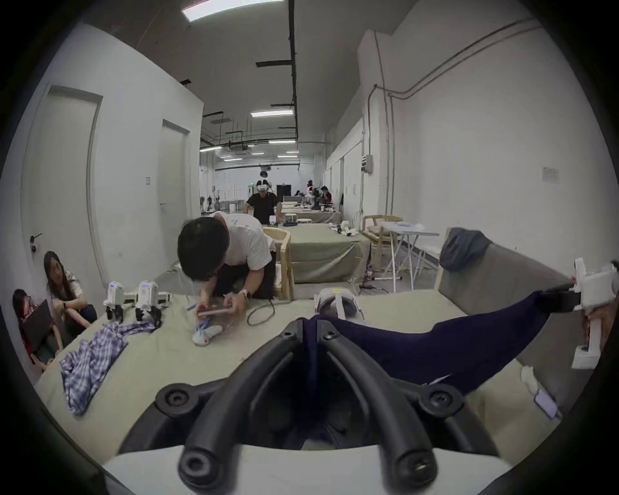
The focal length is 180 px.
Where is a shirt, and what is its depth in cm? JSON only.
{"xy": [250, 246], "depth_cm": 85.6}
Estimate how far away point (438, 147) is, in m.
2.163
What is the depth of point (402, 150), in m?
3.036
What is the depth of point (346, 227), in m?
2.230
